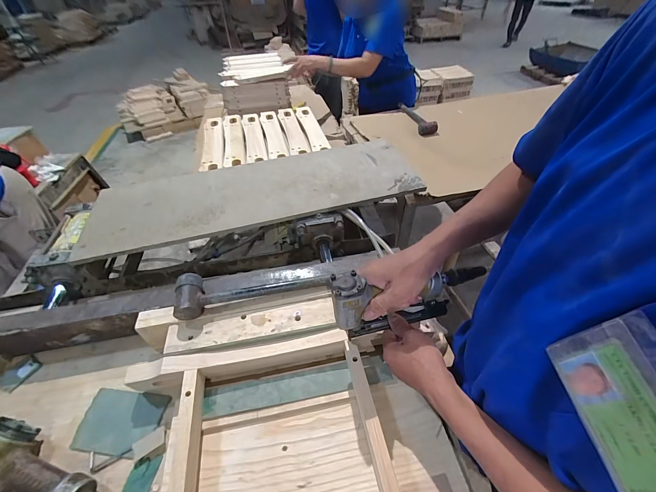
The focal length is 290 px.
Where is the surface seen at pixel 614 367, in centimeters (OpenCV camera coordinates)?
(19.0, 8.1, 19.5)

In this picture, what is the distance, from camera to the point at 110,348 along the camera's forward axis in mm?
601

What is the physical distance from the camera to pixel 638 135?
0.632 feet

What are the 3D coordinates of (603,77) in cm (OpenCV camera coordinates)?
(22.2, -13.6, 23.7)

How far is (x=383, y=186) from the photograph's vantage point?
2.450 ft

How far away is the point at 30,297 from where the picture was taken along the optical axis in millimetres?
679

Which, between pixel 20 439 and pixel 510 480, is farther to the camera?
pixel 20 439

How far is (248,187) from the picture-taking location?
769 millimetres

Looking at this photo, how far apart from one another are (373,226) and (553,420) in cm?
62.3

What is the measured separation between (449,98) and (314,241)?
2286 mm

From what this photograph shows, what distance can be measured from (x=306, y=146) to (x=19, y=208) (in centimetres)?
111.5

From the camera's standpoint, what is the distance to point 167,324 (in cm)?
54.6

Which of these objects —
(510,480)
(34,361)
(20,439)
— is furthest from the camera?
(34,361)

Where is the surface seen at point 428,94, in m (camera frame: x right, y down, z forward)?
(0.786, -1.186, 2.300)

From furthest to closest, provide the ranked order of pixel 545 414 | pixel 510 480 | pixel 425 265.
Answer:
pixel 425 265 → pixel 510 480 → pixel 545 414

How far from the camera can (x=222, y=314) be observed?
0.55 m

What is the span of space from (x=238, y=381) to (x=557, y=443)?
0.46 meters

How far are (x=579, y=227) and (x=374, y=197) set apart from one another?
51.4cm

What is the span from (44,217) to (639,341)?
5.609 ft

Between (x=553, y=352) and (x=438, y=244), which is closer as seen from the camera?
(x=553, y=352)

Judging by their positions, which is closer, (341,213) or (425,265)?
(425,265)

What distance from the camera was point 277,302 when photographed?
56.3cm

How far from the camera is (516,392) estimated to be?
290mm
